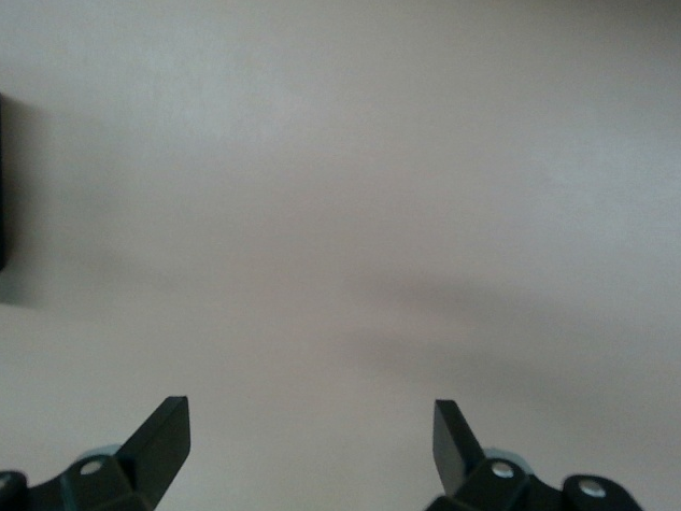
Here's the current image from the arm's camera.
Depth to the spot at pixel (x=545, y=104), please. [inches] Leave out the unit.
18.4
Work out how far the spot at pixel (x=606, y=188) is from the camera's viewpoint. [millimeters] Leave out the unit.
480
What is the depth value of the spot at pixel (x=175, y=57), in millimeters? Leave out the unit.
472
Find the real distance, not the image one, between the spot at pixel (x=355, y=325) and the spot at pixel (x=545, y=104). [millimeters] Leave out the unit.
339
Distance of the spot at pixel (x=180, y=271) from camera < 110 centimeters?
Yes
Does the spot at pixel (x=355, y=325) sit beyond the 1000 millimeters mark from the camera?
No
